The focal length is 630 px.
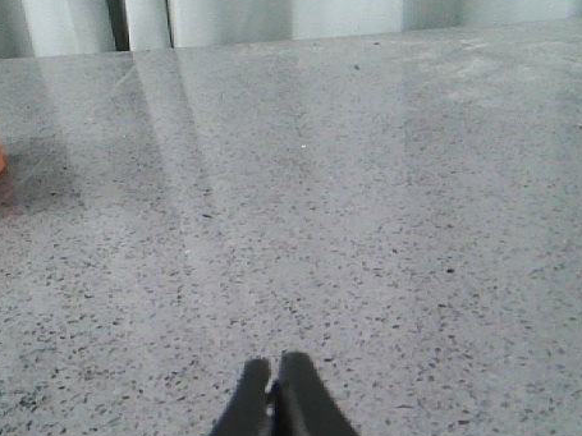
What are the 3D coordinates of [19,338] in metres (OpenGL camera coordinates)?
(-0.106, -0.047, -0.245)

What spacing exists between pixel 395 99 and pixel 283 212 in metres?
0.178

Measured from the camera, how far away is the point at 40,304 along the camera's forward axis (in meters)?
0.264

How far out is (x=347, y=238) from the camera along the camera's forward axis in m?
0.293

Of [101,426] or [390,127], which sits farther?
[390,127]

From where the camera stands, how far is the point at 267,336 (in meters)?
0.235

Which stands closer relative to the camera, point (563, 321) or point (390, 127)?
point (563, 321)

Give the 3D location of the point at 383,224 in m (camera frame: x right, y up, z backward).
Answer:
(0.044, -0.003, -0.302)

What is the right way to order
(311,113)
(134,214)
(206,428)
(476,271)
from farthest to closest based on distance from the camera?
(311,113) > (134,214) > (476,271) > (206,428)

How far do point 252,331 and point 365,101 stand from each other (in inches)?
10.39

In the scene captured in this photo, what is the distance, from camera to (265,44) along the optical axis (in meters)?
0.625

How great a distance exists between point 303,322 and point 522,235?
0.112m

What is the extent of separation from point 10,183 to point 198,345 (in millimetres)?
208

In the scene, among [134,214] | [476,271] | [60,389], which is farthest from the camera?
[134,214]

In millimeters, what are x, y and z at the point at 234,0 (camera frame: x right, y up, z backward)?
(-56, 215, -631)

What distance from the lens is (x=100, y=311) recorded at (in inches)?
10.10

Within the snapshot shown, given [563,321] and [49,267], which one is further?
[49,267]

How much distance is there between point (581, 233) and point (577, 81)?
217 mm

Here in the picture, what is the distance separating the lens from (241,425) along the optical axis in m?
0.086

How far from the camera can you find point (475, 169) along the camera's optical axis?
0.346m

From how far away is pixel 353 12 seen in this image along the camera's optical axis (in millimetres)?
630

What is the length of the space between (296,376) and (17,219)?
276 mm

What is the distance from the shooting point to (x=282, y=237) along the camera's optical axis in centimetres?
29.8
